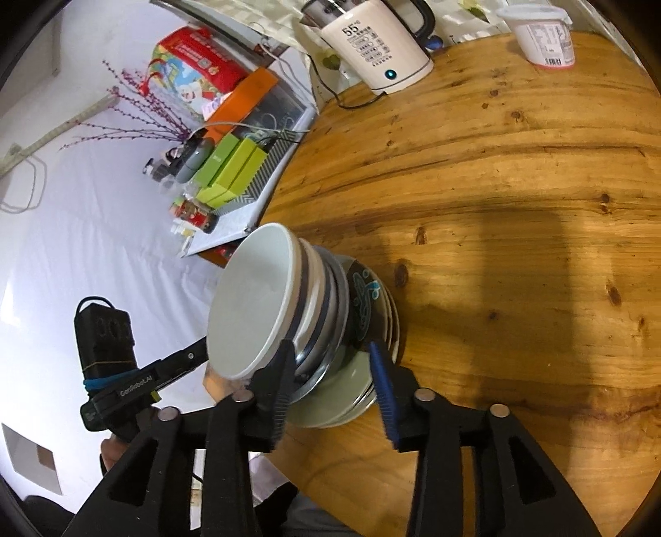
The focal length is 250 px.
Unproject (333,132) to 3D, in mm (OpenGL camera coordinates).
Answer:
(7, 285, -432)

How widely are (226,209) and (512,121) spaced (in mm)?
697

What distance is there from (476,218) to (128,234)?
1206mm

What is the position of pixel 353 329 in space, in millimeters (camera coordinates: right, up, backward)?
(17, -34, -177)

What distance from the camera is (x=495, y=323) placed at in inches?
5.44

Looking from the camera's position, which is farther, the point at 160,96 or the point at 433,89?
the point at 160,96

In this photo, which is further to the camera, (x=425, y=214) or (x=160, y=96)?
(x=160, y=96)

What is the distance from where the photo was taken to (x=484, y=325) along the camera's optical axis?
0.143 metres

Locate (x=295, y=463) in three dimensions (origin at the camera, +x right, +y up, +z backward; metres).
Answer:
(-0.033, -0.172, -0.193)

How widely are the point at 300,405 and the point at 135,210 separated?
1148 millimetres

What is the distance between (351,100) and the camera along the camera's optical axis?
0.464m

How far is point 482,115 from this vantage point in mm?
203

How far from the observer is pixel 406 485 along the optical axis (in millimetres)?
126

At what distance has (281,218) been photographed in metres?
0.407

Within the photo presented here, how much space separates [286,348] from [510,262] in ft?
0.509

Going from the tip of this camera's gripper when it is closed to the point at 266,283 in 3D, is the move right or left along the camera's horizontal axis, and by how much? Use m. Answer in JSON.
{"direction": "left", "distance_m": 0.048}

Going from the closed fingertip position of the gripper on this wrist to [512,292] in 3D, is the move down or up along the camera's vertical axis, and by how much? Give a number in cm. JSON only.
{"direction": "up", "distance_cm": 2.9}

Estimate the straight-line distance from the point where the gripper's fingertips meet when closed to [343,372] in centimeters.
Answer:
4.6

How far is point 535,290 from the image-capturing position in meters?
0.125

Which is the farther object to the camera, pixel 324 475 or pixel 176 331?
pixel 176 331

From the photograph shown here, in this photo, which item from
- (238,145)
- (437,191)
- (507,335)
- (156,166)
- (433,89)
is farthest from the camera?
(156,166)

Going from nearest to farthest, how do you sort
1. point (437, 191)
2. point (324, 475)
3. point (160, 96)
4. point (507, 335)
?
point (507, 335) → point (324, 475) → point (437, 191) → point (160, 96)

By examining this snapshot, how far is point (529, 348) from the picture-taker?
0.116 meters

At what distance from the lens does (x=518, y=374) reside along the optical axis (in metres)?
0.114

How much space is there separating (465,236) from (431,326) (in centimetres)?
7.5

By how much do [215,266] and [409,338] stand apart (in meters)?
1.148

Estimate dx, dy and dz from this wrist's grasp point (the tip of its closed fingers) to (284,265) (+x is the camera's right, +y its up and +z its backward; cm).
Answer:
(-3.3, 4.7, -4.5)
